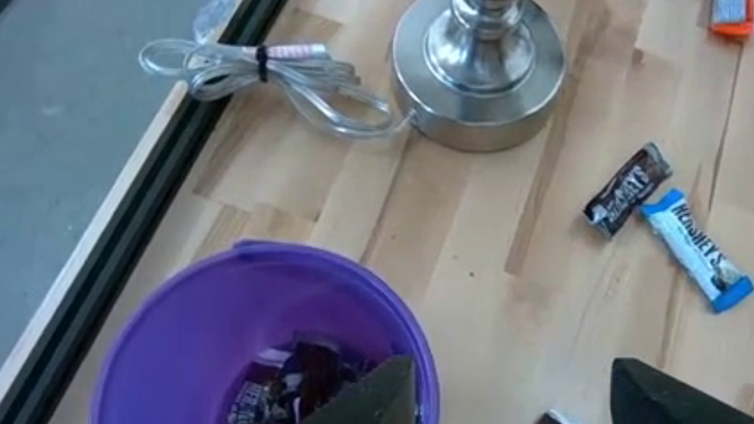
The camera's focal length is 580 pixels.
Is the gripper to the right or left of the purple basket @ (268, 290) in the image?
right

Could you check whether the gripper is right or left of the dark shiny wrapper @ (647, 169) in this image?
left

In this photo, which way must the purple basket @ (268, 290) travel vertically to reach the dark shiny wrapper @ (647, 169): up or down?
up

